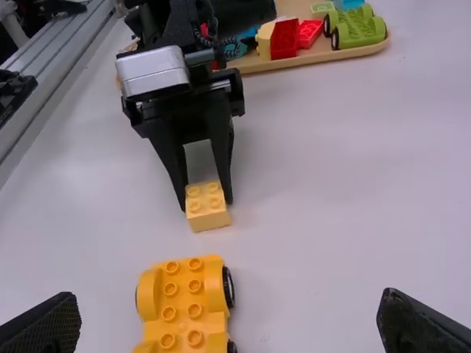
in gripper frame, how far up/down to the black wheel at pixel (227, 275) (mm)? It's 61 mm down.
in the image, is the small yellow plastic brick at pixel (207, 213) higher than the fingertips Yes.
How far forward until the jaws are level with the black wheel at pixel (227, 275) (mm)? Something like 86 mm.
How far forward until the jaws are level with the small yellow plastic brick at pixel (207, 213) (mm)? Something like 141 mm.
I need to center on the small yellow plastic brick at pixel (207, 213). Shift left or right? left
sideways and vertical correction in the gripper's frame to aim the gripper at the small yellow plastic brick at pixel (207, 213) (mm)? It's 15 mm left and 47 mm down.
